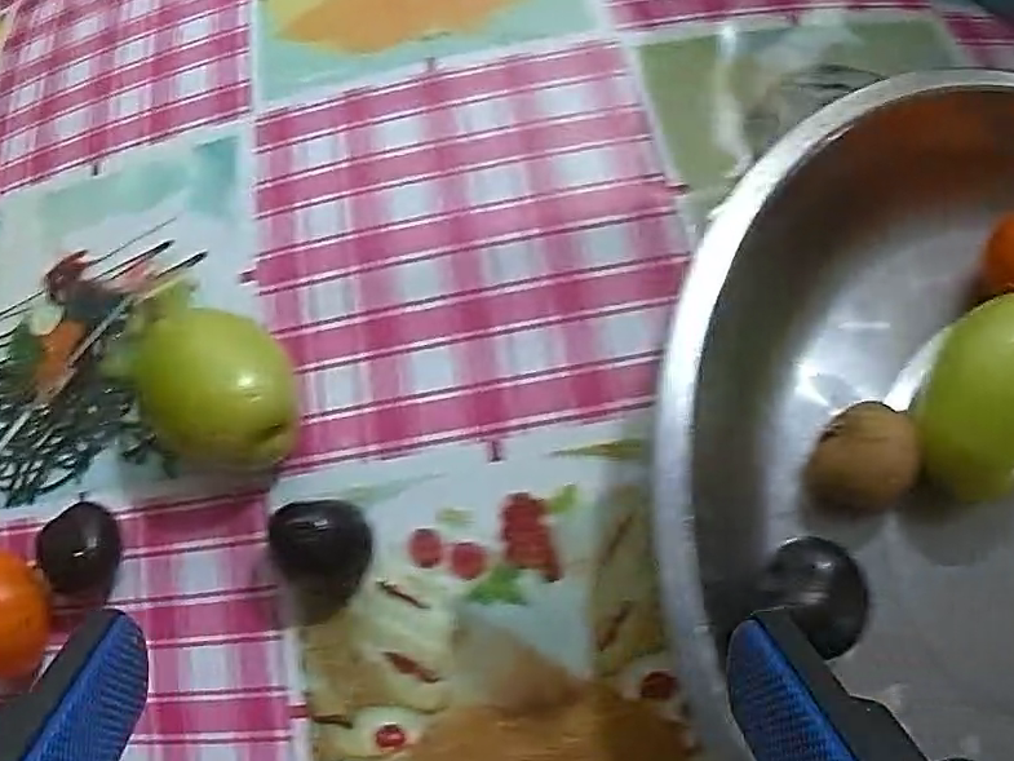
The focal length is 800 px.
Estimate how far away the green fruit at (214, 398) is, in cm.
20.1
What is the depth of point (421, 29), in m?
0.249
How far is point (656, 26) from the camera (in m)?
0.233
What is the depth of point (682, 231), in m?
0.211
